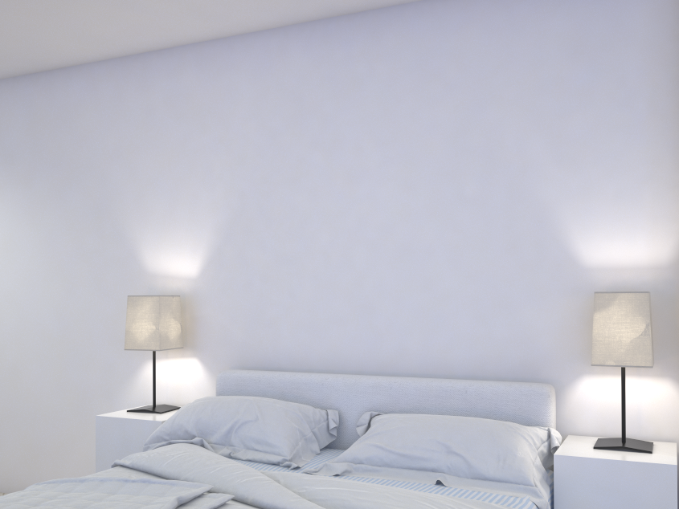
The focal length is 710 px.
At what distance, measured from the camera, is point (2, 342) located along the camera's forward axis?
429cm

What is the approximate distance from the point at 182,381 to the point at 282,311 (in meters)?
0.71

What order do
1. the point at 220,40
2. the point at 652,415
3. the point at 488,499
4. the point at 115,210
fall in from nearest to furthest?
the point at 488,499, the point at 652,415, the point at 220,40, the point at 115,210

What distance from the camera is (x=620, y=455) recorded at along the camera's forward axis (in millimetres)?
2476

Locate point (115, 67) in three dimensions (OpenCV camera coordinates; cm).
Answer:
(-124, -104, 401)

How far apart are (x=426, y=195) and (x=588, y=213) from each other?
2.30ft

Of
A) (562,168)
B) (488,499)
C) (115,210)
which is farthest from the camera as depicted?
(115,210)

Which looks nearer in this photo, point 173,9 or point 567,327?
point 567,327

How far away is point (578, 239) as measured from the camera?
2908 mm

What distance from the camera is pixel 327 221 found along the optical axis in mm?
3400

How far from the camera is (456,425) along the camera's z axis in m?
2.64

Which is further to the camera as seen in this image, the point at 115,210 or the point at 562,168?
the point at 115,210

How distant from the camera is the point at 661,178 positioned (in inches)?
110

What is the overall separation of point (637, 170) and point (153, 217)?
2.41 m

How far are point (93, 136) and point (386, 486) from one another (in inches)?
109

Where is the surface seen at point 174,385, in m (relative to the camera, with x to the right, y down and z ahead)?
(-0.87, 0.69, 3.73)

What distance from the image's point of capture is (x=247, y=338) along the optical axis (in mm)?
3556

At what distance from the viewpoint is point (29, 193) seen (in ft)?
14.0

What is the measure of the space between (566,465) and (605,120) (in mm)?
1380

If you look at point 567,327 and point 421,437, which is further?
point 567,327

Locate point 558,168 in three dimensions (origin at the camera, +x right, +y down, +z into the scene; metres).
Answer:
(0.90, -0.36, 2.96)

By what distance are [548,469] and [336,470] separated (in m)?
0.84

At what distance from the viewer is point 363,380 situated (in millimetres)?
3099
